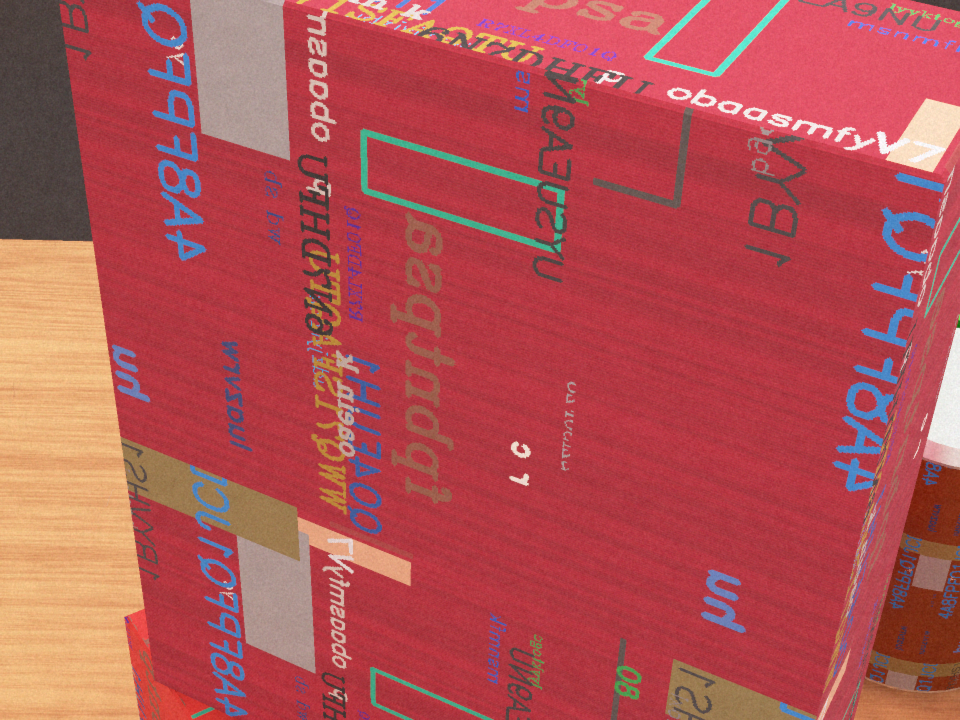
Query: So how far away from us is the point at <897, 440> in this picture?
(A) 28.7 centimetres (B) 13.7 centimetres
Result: A
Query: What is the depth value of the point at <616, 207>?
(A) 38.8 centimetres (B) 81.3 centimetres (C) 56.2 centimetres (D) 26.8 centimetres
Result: D
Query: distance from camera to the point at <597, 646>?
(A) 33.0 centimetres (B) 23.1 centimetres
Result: A
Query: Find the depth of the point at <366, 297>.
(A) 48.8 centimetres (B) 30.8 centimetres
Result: B
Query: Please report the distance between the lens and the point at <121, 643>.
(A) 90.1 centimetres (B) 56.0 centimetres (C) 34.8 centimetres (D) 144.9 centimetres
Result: B
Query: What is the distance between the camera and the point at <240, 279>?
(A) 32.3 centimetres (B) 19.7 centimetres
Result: A
